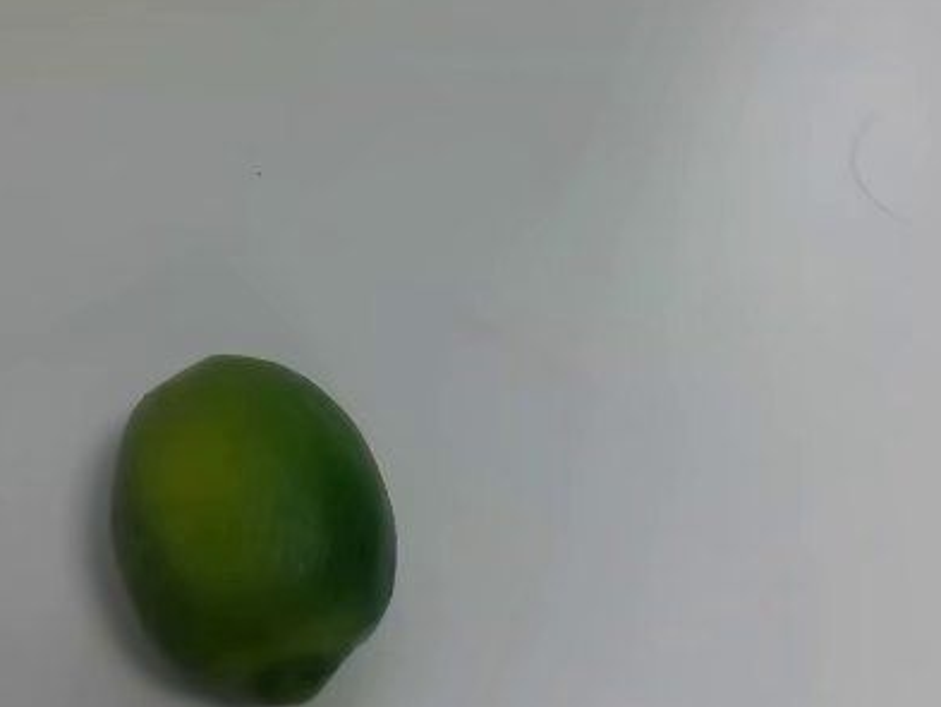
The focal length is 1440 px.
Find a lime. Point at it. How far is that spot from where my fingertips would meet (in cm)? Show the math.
Where the fingertips would meet: at (502, 597), depth: about 12.0 cm
Lime: at (255, 523), depth: about 31.9 cm
Ahead = object depth - fingertip depth = 31.9 - 12.0 = 19.9 cm
Right of the fingertips: about -4.7 cm
Down from the fingertips: about 3.5 cm
Total distance = sqrt(ahead^2 + right^2 + down^2) = sqrt(19.9^2 + (-4.7)^2 + 3.5^2) = 20.7 cm
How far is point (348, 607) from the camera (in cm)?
31.7
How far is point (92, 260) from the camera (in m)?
0.415
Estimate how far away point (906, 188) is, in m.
0.431
